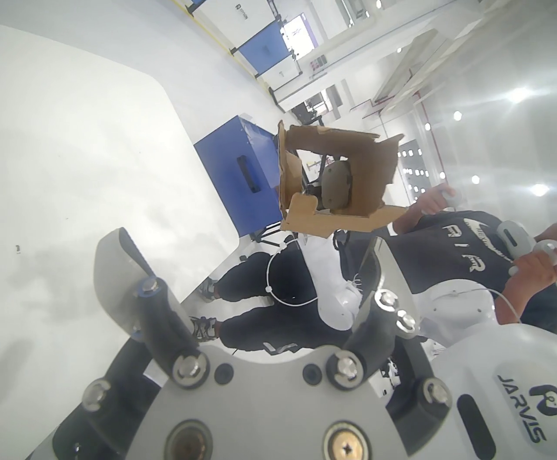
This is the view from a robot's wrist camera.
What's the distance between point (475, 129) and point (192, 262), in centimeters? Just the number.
681.7
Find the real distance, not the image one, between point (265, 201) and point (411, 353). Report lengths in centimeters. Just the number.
71.8
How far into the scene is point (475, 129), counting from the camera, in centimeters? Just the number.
448.7
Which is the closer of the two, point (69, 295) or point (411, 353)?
point (411, 353)
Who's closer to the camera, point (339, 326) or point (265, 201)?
point (339, 326)
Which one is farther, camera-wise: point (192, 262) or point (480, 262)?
point (480, 262)
